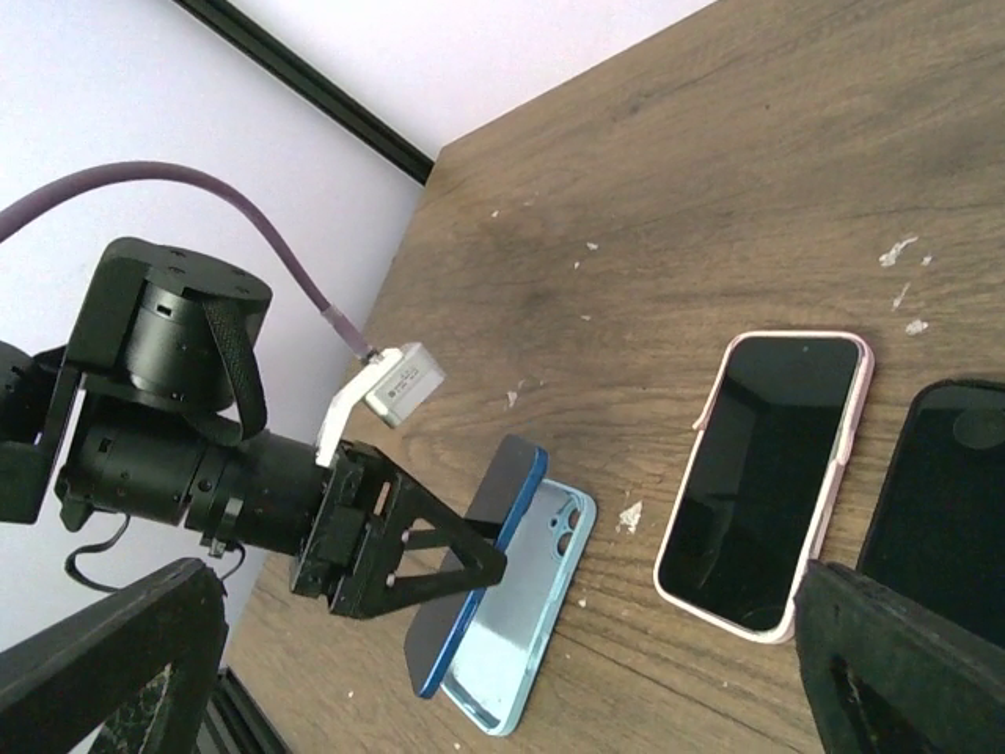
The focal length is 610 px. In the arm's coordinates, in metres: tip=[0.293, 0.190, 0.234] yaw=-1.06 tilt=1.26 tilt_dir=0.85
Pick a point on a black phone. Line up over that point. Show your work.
Black phone: pixel (933, 549)
Going straight down, the gripper lands at: (957, 753)
Offset right in the image ≈ 0.023 m (as if seen from straight overhead; perspective puts the point's pixel left of the landing spot)
Offset up in the image ≈ 0.064 m
Image right, in the arm's axes = (cos(yaw), sin(yaw)) = (cos(-1.06), sin(-1.06)) = (0.489, -0.872)
Image up, in the arm's axes = (-sin(yaw), cos(yaw)) = (0.872, 0.489)
Move = offset right · image right + offset up · image up = 0.023 · (0.489, -0.872) + 0.064 · (0.872, 0.489) = (0.067, 0.011) m
New position = tip + move = (0.293, 0.190) + (0.067, 0.011) = (0.360, 0.201) m
Length of the move = √(0.067² + 0.011²) = 0.068 m
Lined up before the move (within 0.02 m)? 0.068 ≥ 0.02, so no
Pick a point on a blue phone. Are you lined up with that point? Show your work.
Blue phone: pixel (518, 467)
Going straight down, the gripper lands at: (957, 753)
Offset right in the image ≈ -0.150 m
Offset up in the image ≈ 0.150 m
Image right, in the arm's axes = (cos(yaw), sin(yaw)) = (cos(-1.06), sin(-1.06)) = (0.489, -0.872)
Image up, in the arm's axes = (-sin(yaw), cos(yaw)) = (0.872, 0.489)
Move = offset right · image right + offset up · image up = -0.150 · (0.489, -0.872) + 0.150 · (0.872, 0.489) = (0.057, 0.204) m
New position = tip + move = (0.293, 0.190) + (0.057, 0.204) = (0.350, 0.394) m
Length of the move = √(0.057² + 0.204²) = 0.212 m
Lined up (within 0.02 m)? 0.212 ≥ 0.02, so no
